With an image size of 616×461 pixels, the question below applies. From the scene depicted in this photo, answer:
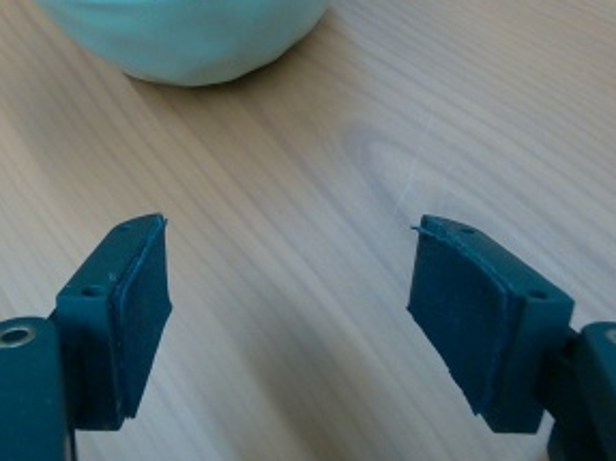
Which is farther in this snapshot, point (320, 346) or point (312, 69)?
point (312, 69)

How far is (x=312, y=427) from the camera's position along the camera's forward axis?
0.13 meters

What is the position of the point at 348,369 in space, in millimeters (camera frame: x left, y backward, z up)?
(-11, -133, -39)

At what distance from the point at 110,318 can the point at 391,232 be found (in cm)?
10.0

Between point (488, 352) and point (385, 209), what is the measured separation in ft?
0.25

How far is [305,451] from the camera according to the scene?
0.12 metres

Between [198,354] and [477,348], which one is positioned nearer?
[477,348]

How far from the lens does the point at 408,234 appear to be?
0.488ft

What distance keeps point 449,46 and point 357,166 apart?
61 mm

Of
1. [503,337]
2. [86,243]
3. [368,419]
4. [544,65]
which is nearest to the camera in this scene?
[503,337]

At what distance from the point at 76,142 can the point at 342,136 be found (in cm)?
9.7

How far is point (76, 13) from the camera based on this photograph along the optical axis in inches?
4.75

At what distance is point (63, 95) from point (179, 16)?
0.08 metres

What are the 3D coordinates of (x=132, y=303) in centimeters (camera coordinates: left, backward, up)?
(2.9, -7.4, -1.2)

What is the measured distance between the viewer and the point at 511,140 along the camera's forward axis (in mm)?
161

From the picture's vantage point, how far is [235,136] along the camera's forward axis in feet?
0.54

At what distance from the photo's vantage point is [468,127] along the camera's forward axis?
0.16 metres

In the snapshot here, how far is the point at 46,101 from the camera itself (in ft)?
0.56

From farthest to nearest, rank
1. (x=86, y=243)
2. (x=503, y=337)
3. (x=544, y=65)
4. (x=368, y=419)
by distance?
(x=544, y=65) > (x=86, y=243) > (x=368, y=419) > (x=503, y=337)

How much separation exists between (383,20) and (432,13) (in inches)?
0.72

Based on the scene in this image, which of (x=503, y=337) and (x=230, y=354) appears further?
(x=230, y=354)

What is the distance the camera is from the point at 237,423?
5.04 inches

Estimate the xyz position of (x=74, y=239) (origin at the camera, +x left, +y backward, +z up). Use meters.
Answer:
(0.079, -0.150, -0.003)
